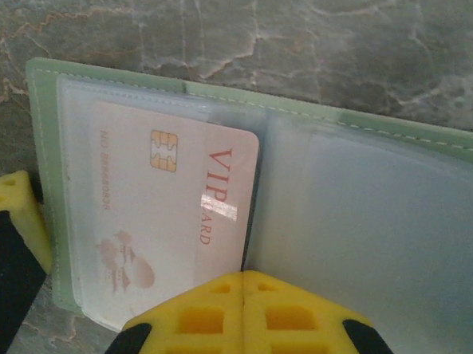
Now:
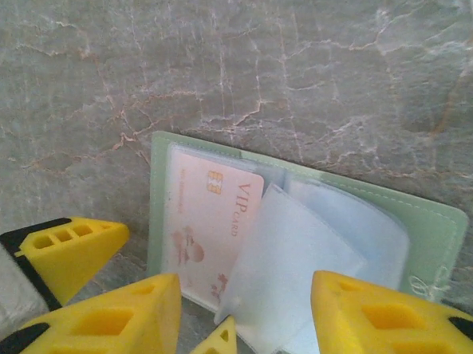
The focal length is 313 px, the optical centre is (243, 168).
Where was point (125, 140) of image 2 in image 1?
[11, 92]
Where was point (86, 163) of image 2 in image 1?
out of view
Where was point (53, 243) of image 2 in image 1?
out of view
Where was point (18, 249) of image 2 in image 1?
out of view
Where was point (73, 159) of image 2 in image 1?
out of view
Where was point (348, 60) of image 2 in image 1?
out of view
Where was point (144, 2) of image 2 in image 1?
out of view
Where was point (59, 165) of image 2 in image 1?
out of view
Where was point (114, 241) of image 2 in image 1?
out of view
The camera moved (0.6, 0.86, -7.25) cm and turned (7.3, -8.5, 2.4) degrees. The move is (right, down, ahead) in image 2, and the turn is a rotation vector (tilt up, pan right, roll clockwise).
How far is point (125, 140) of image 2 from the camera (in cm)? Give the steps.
Match in image 1: (11, 92)
Lens distortion: small
Corrected for the turn = (11, 92) rotated by (-7.3, 8.5, -2.4) degrees = (78, 146)
Parallax in x = 78 - 125 = -47 px
Pixels from centre = 78 - 243 = -165 px
Depth = (focal length * move right - pixels from centre * move ahead) / parallax = (313 * 0.6 - (-165) * (-7.25)) / (-47) = (187.8 - 1196.25) / (-47) = -1008.45 / (-47) = 21.5 cm
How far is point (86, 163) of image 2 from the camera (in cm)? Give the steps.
Match in image 1: out of view, so can't triangulate
Depth by eye ~ 23.8 cm
